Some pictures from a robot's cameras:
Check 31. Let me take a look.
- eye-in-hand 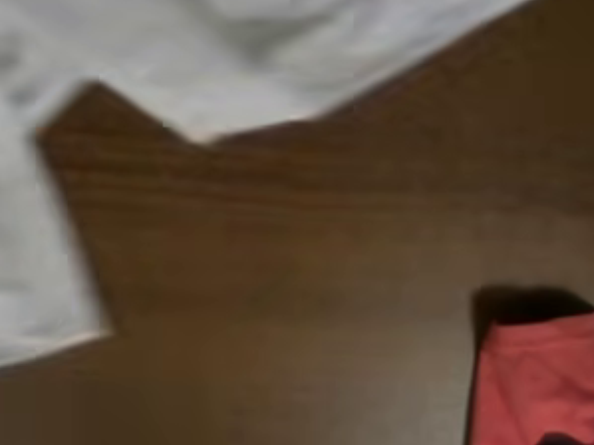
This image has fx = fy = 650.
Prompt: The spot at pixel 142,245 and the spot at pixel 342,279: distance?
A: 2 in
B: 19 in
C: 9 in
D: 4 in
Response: D

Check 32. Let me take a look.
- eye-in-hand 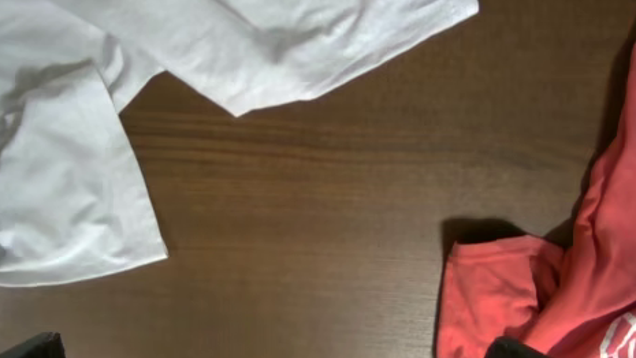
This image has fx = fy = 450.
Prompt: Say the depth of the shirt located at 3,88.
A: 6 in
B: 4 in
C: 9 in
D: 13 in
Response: D

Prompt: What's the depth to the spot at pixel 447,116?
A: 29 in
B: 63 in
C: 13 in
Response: C

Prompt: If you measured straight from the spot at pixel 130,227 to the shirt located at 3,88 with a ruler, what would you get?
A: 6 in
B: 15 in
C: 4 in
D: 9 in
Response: A

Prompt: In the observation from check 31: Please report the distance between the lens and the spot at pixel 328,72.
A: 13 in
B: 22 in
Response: A

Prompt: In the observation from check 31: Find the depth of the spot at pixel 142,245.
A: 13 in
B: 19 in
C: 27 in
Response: A

